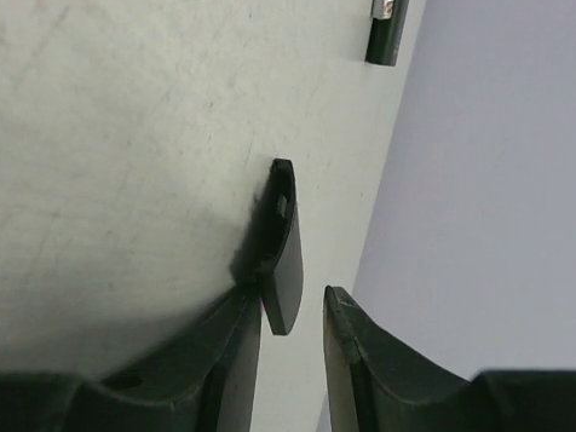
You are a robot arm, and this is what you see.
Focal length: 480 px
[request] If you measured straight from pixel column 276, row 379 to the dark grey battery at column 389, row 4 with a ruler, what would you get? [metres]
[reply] 0.200
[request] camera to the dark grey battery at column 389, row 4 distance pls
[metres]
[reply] 0.246
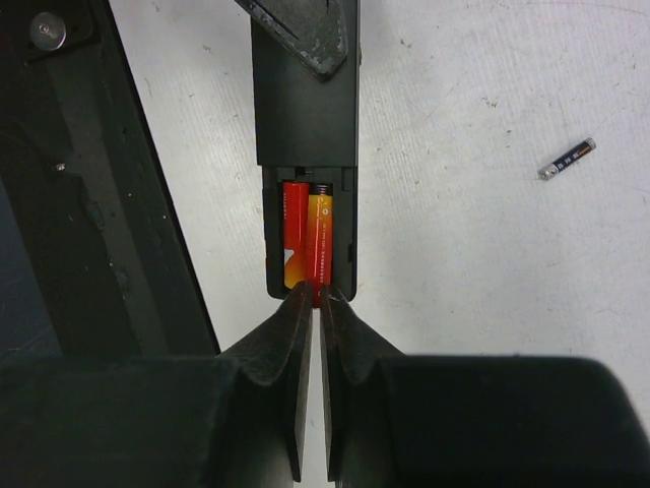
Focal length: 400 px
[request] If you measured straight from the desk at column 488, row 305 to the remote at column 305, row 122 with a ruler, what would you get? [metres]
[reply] 0.240
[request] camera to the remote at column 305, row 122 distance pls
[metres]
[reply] 0.145
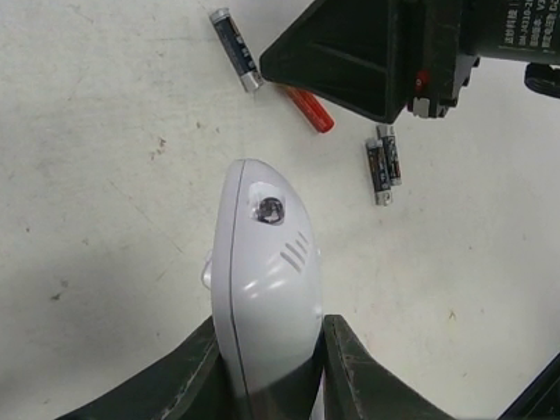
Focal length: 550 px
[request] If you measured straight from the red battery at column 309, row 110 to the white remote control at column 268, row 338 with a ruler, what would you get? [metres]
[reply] 0.233
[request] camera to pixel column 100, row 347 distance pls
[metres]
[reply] 0.227
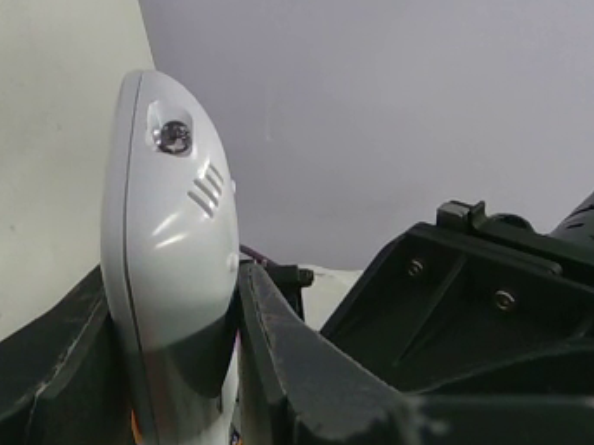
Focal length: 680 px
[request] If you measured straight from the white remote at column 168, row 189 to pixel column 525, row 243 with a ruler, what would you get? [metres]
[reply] 0.156
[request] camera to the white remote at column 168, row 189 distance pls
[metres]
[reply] 0.100
